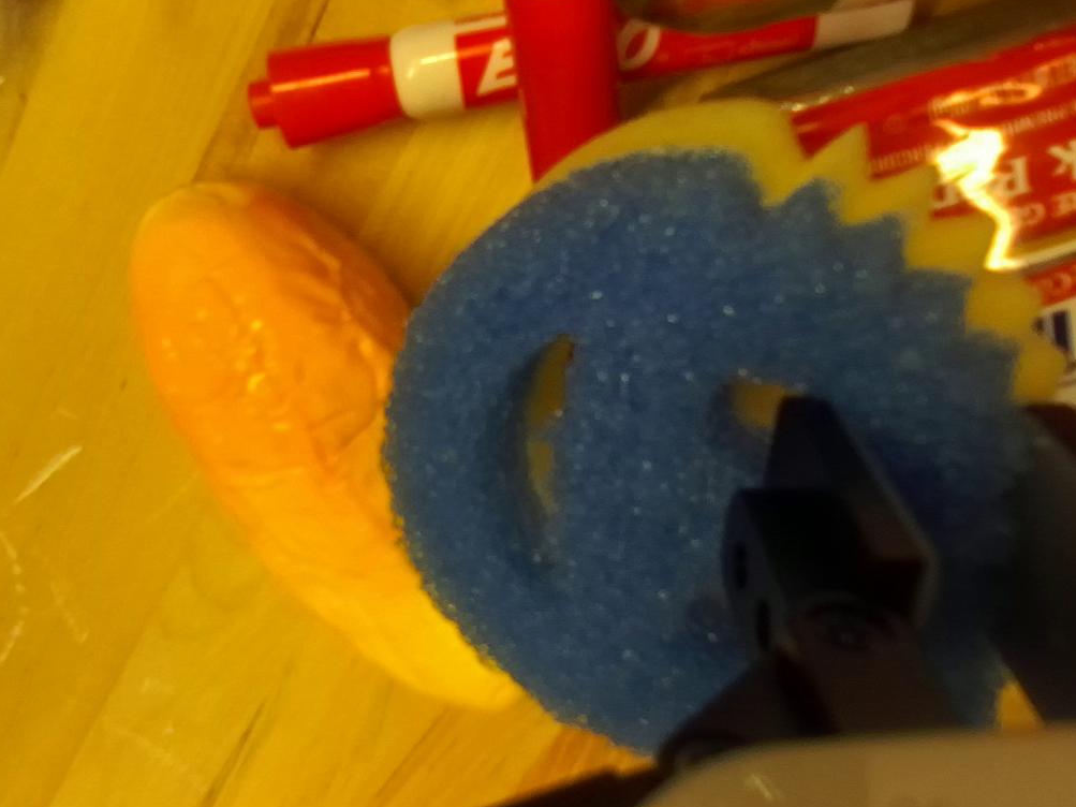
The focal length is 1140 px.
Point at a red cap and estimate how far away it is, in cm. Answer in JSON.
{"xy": [321, 98], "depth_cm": 20.8}
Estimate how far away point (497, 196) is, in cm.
23.3
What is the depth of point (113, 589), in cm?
28.0
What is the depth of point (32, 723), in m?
0.299
